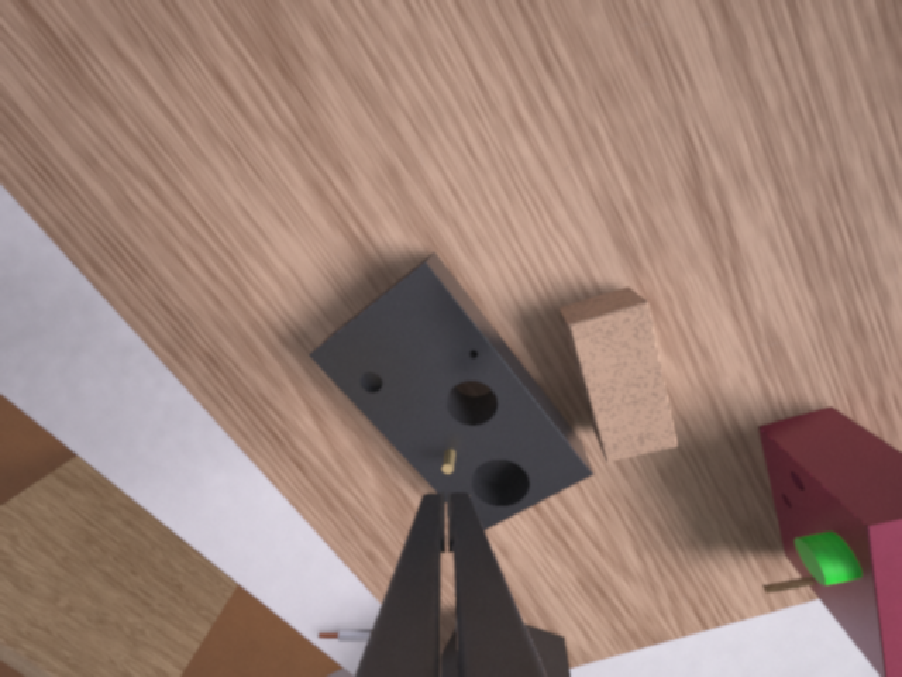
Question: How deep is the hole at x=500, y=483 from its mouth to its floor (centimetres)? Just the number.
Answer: 1.8

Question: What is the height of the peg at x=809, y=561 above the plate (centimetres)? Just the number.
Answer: 1.4

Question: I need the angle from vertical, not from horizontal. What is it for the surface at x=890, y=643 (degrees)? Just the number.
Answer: 89

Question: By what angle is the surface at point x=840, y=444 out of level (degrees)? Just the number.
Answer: 90

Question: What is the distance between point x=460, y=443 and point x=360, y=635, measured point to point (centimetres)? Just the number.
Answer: 21.6

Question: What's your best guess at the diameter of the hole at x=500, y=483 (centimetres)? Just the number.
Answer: 3.2

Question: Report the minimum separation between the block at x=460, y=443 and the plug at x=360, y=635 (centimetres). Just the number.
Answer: 15.2

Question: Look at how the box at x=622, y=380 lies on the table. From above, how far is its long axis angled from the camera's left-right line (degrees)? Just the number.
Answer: 70

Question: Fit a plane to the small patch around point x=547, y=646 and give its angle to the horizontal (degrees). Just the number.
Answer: 90

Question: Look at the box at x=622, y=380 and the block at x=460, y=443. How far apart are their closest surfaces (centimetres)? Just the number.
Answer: 0.9

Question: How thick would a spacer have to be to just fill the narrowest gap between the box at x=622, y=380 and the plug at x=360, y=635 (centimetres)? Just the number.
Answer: 23.3

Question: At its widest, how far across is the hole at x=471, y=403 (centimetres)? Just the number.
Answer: 2.6

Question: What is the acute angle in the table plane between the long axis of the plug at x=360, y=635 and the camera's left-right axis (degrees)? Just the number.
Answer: 7

